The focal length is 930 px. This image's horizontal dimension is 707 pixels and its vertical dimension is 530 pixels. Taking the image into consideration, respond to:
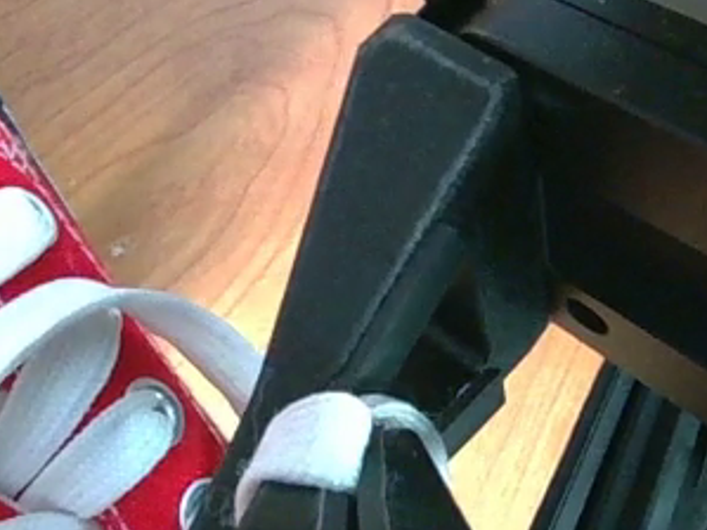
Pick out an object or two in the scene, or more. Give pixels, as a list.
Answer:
- white lace (306,446)

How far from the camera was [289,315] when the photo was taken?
0.333 ft

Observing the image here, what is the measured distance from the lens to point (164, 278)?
0.634 feet

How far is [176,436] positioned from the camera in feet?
0.413

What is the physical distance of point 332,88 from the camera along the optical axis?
0.235m

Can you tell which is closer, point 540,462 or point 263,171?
point 263,171

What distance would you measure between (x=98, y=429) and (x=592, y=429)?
0.650 ft

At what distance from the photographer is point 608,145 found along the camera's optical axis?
9.8cm

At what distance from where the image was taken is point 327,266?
0.330 ft

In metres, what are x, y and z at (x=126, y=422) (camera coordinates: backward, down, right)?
(-0.122, 0.020, -0.029)

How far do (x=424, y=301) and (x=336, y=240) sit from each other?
0.46 inches

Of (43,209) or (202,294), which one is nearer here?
(43,209)

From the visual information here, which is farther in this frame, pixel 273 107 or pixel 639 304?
pixel 273 107

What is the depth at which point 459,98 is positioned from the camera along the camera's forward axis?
97mm

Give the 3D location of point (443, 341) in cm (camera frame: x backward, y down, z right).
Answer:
(-13.3, 1.1, 1.3)

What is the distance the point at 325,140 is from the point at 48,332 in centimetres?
12.6

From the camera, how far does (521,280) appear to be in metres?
0.128

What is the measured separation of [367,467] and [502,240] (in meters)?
0.040
